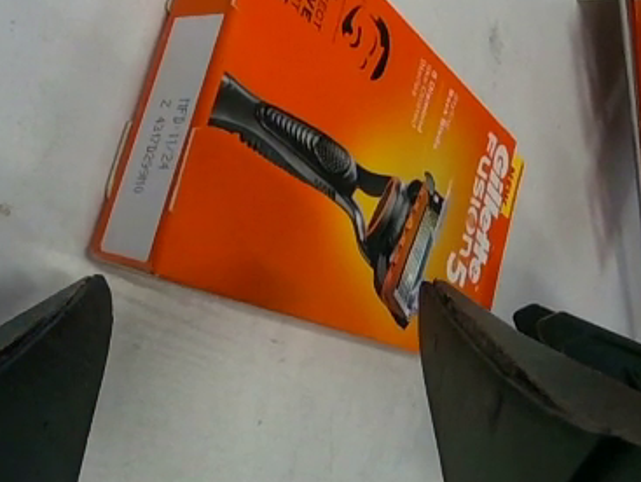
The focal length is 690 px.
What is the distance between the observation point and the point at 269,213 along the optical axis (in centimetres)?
17.5

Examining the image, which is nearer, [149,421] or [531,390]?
[531,390]

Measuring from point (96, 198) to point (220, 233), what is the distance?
1.22 inches

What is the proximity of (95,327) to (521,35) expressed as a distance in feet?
0.94

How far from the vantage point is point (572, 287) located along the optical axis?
1.559 ft

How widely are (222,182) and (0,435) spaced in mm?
82

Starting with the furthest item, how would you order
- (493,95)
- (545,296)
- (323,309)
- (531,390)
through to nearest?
(545,296) > (493,95) > (323,309) > (531,390)

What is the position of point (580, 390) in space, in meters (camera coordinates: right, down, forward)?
(0.032, 0.019, 0.088)

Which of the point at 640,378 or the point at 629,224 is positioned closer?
the point at 640,378

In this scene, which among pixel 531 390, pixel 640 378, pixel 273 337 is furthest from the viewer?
pixel 640 378

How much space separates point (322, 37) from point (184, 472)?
12.8 cm

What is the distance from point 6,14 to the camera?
137 mm

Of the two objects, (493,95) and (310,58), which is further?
(493,95)

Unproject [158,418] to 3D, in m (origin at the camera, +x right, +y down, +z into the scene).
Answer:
(-0.044, 0.048, 0.188)

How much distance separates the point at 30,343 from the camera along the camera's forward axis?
0.338 ft

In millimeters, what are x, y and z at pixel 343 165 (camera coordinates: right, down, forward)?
(6, -22, 198)

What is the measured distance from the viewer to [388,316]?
23.2cm

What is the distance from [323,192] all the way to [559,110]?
268mm

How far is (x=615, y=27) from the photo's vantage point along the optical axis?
478mm

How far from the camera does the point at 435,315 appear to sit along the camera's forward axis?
0.443 ft

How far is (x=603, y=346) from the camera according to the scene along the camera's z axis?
27.4 centimetres

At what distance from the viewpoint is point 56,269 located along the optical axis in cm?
15.6

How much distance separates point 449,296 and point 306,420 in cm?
12.8
